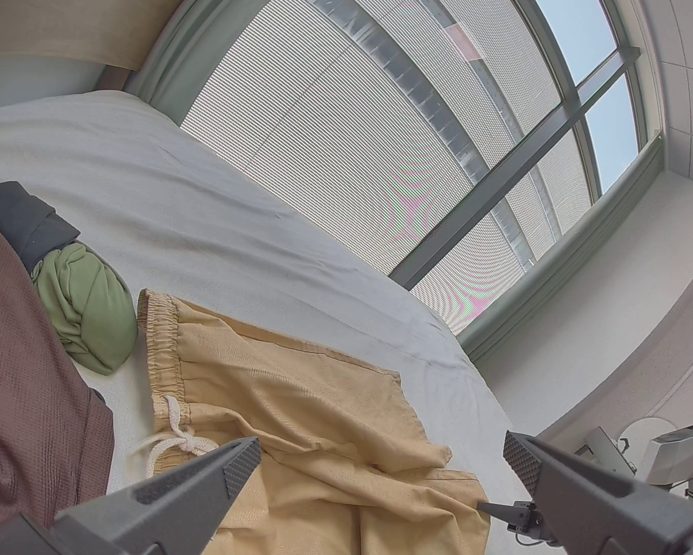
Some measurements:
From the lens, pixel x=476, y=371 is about 1.192 metres away.
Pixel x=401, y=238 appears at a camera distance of 1.461 metres.
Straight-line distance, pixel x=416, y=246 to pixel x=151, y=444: 1.508 metres.
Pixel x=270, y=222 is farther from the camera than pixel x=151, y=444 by 0.603 metres.
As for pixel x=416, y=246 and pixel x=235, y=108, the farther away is pixel x=416, y=246.
